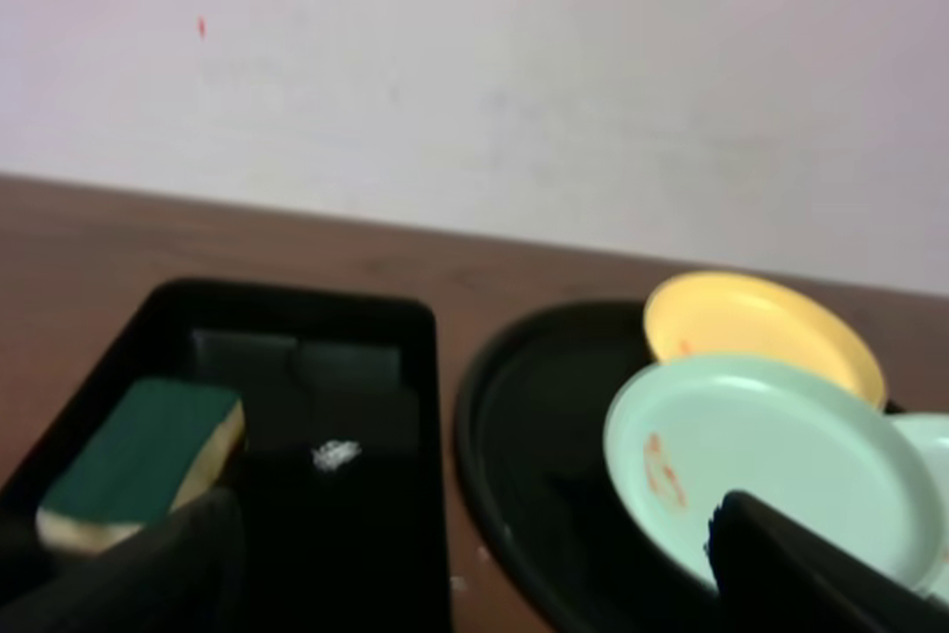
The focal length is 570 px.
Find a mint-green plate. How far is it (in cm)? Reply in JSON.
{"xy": [726, 422], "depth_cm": 38.9}
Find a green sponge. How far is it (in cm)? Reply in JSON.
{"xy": [148, 465], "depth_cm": 27.8}
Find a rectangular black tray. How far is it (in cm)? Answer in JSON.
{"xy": [324, 357], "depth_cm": 41.6}
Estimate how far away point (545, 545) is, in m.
0.306
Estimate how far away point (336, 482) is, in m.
0.325
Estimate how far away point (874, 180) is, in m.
0.648
